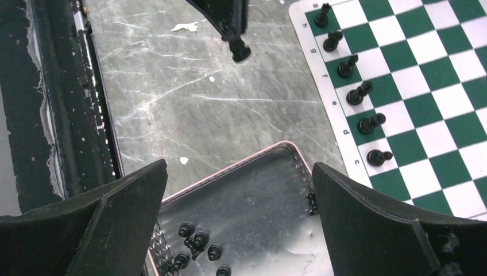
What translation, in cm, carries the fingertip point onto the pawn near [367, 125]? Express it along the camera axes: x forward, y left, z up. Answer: [13.6, -14.3, 3.2]
